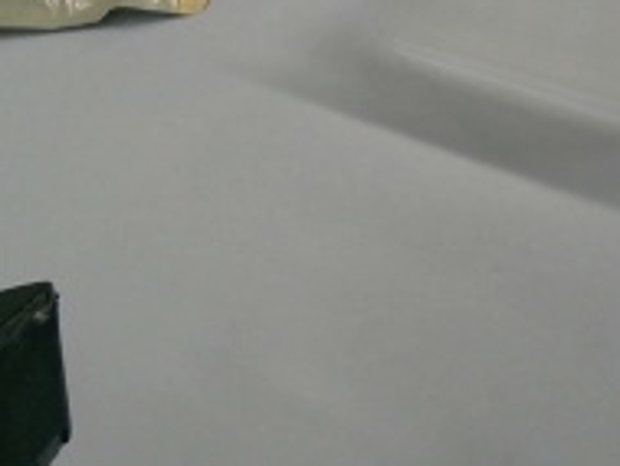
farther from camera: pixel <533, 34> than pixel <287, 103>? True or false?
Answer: false
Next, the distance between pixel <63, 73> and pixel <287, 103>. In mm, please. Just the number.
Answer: 97
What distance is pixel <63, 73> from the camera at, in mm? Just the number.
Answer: 284
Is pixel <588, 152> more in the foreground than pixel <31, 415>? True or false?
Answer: false
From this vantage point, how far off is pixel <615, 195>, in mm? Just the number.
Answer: 195
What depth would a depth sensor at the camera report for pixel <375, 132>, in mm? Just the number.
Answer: 230
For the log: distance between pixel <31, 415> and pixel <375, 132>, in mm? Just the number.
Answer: 166
